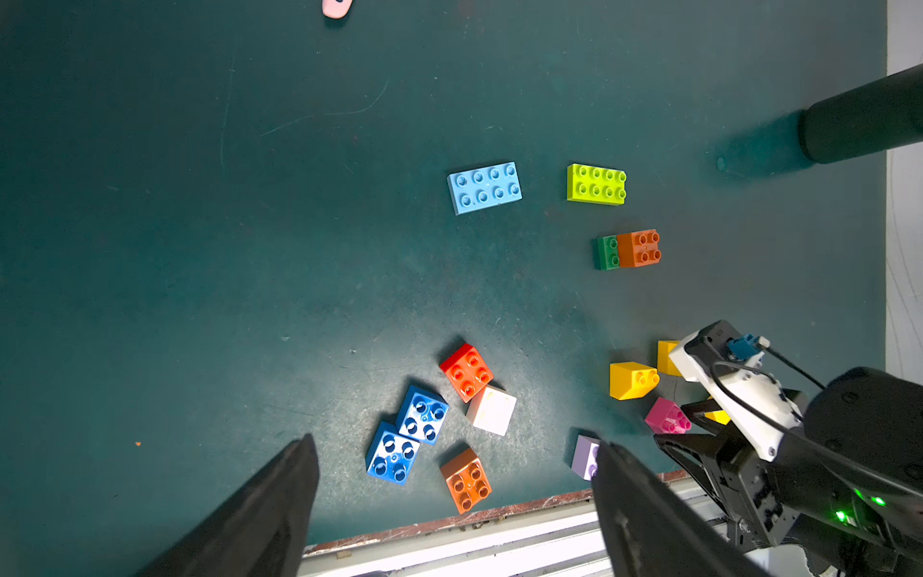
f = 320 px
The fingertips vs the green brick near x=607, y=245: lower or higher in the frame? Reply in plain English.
In the frame, the fingertips appear lower than the green brick near x=607, y=245.
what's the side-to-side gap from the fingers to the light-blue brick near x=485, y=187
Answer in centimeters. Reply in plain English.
The lateral offset of the light-blue brick near x=485, y=187 from the gripper fingertips is 2.5 cm to the right.
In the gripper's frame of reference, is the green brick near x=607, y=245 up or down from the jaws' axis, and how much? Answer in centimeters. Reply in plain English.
The gripper's vertical error to the green brick near x=607, y=245, expressed in its own frame, is 2.6 cm down.
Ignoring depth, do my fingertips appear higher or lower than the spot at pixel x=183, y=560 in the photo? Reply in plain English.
In the photo, the fingertips appear higher than the spot at pixel x=183, y=560.
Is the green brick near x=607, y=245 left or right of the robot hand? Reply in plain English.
Relative to the gripper, the green brick near x=607, y=245 is on the right.
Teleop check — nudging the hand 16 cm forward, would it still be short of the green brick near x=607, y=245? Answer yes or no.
yes
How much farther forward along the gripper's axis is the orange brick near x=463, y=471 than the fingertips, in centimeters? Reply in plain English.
Projected onto the approach axis, the distance from the fingertips to the orange brick near x=463, y=471 comes to 10.9 cm.
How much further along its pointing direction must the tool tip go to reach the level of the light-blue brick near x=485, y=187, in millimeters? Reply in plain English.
The light-blue brick near x=485, y=187 lies ahead of the gripper tips, along the gripper axis, by 219 mm.
